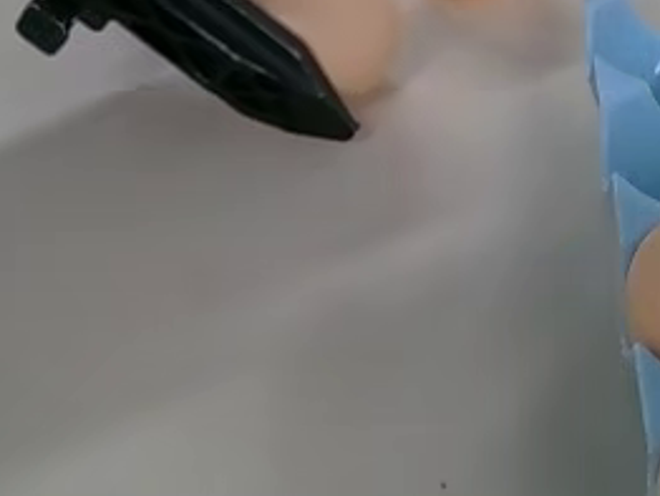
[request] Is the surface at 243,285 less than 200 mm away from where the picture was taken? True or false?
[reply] false
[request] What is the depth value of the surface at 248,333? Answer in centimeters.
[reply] approximately 23.2 cm
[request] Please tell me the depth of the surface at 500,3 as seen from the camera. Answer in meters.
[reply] approximately 0.322 m
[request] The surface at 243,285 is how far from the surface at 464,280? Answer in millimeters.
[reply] approximately 54 mm
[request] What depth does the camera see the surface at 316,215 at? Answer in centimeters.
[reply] approximately 25.8 cm
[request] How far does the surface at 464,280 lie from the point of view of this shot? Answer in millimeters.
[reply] approximately 245 mm
